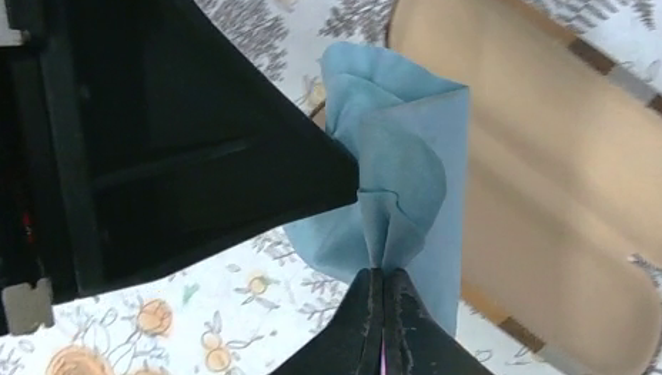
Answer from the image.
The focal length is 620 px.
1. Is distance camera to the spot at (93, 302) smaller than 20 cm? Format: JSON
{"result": false}
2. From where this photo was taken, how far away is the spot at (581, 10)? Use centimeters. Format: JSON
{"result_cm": 25.0}
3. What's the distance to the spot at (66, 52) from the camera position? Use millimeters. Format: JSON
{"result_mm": 111}
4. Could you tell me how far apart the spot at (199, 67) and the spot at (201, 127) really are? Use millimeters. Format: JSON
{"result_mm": 14}
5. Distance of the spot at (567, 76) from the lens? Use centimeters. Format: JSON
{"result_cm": 22.2}
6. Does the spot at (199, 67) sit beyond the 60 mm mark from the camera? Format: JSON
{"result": true}
